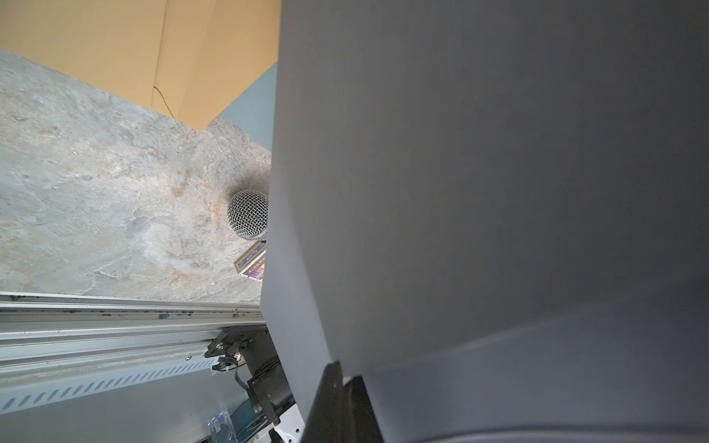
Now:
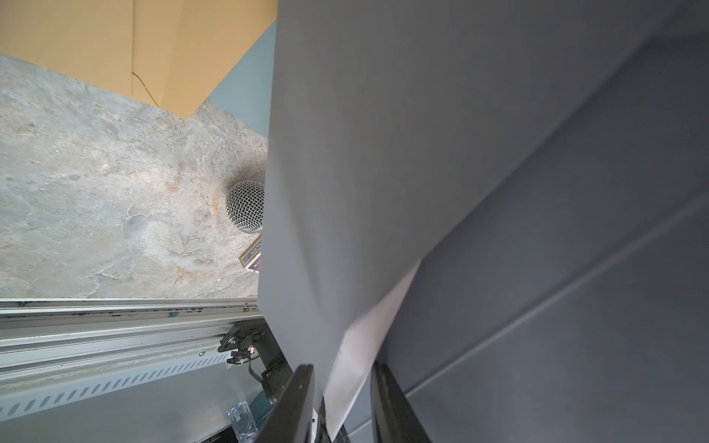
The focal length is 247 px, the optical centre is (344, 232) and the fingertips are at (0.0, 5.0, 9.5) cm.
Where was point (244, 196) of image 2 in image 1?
[246, 204]
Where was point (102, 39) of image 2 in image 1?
[131, 56]
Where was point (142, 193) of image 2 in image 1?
[148, 196]
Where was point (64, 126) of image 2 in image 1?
[84, 130]
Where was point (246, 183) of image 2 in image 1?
[248, 192]
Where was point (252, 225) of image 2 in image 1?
[251, 231]
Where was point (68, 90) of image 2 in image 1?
[93, 99]
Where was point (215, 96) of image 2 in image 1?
[227, 112]
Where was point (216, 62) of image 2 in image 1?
[230, 82]
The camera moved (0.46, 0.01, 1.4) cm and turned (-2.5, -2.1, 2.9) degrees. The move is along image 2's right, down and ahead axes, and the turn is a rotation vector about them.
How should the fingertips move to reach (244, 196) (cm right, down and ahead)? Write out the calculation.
Match in image 1: (246, 204)
Lens distortion: small
With the camera's turn undone = (246, 204) rotated by (2.5, 2.1, -2.9) degrees = (254, 198)
Shift in x = 254 - 244 = 10 px
Pixels from centre = 254 - 344 = -90 px
Depth = (focal length * move right - pixels from centre * move ahead) / shift = (247 * 0.46 - (-90) * 1.4) / 10 = (113.62 - (-126)) / 10 = 239.62 / 10 = 24.0 cm
Right of the camera: about -9.7 cm
Down from the camera: about -3.3 cm
From the fingertips = (right, down, depth) - fingertips = (-9.7, -3.3, 24.0) - (0.0, 5.0, 9.5) = (-9.7, -8.3, 14.5) cm
Between the fingers? no
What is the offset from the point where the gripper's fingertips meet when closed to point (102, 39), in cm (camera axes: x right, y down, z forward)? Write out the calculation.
Match in image 1: (131, 56)
Lens distortion: small
With the camera's turn undone = (131, 56) rotated by (2.5, 2.1, -2.9) degrees = (131, 56)
Shift in x = 131 - 102 = 29 px
Pixels from centre = 131 - 344 = -213 px
Depth = (focal length * move right - pixels from centre * move ahead) / shift = (247 * 0.46 - (-213) * 1.4) / 29 = (113.62 - (-298.2)) / 29 = 411.82 / 29 = 14.2 cm
Right of the camera: about -13.8 cm
Down from the camera: about -10.5 cm
From the fingertips = (right, down, depth) - fingertips = (-13.8, -10.5, 14.2) - (0.0, 5.0, 9.5) = (-13.8, -15.5, 4.7) cm
Between the fingers? no
